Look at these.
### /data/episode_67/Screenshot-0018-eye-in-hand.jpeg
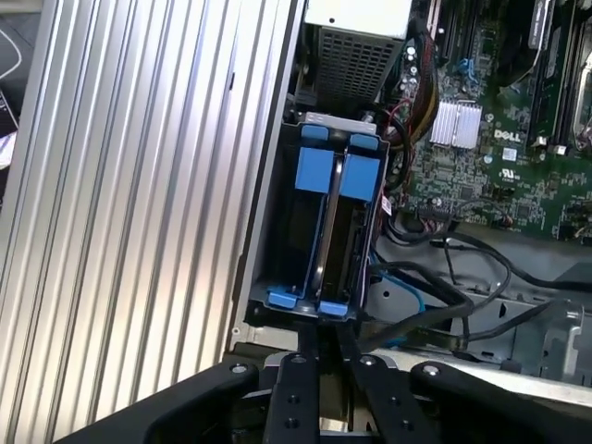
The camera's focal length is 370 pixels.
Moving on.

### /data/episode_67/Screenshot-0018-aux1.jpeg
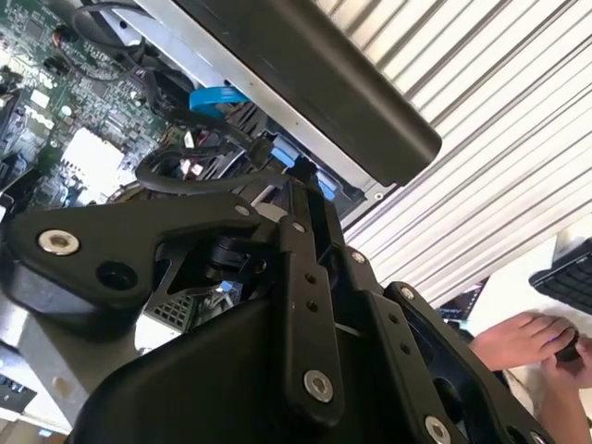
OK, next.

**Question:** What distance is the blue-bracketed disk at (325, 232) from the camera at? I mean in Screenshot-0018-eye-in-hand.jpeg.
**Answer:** 9.1 in.

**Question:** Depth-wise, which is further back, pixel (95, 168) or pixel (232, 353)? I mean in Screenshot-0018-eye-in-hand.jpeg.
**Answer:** Pixel (95, 168).

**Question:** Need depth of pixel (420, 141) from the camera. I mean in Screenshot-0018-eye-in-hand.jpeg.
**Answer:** 14.3 in.

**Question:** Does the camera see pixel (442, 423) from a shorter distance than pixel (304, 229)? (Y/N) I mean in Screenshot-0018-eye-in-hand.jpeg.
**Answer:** Y.

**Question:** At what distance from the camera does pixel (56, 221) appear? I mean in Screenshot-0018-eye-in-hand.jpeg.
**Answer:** 15.3 in.

